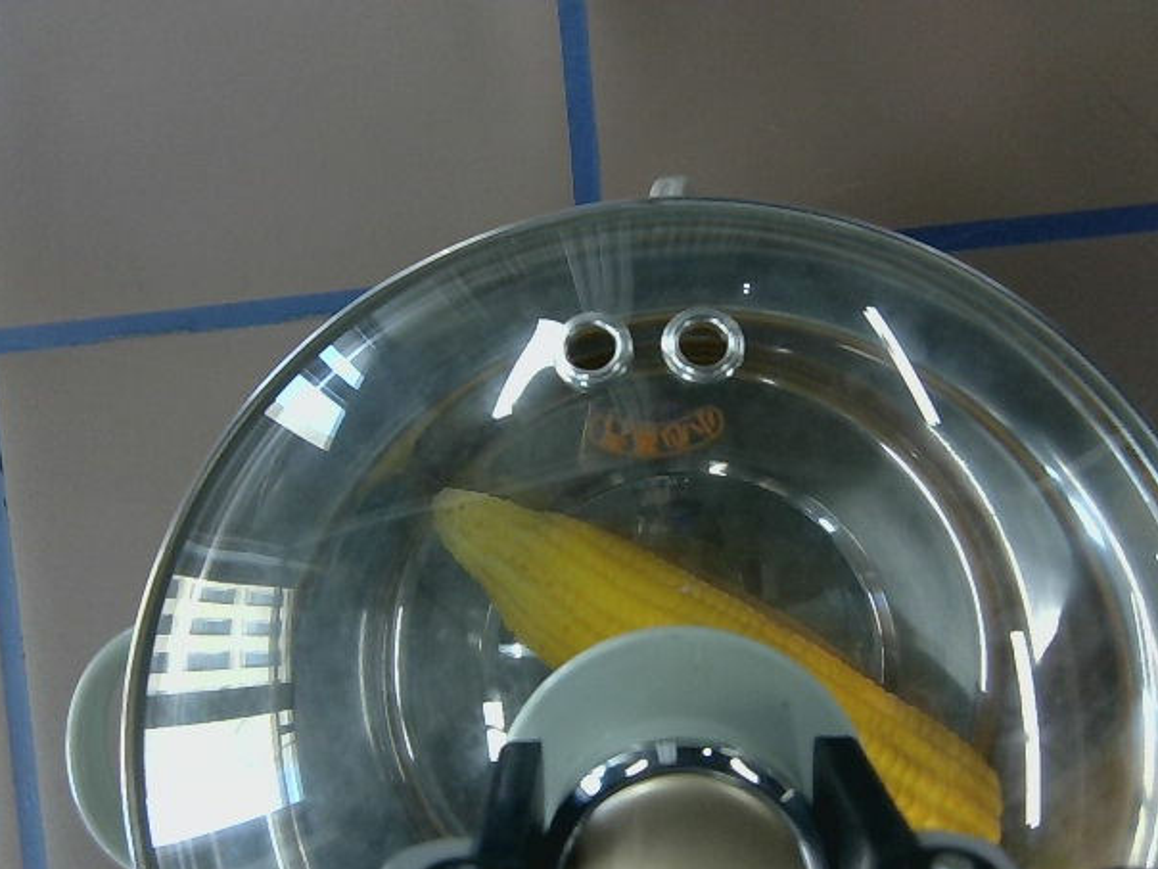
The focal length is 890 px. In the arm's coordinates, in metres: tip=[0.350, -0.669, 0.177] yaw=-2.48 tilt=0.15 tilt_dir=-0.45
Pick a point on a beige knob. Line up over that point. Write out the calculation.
Beige knob: pixel (683, 866)
Spot straight below the gripper: (677, 787)
Offset right in the image ≈ 0.001 m
Offset up in the image ≈ -0.002 m
Image right, in the arm's axes = (cos(yaw), sin(yaw)) = (cos(-2.48), sin(-2.48)) = (-0.789, -0.614)
Image up, in the arm's axes = (-sin(yaw), cos(yaw)) = (0.614, -0.789)
Move = offset right × image right + offset up × image up = 0.001 × (-0.789, -0.614) + (-0.002) × (0.614, -0.789) = (-0.002, 0.001) m
Goal = tip + move = (0.350, -0.669) + (-0.002, 0.001) = (0.348, -0.668) m
Distance to move = √((-0.002)² + 0.001²) = 0.002 m
Lined up before the move (within 0.02 m)? 0.002 < 0.02, so yes
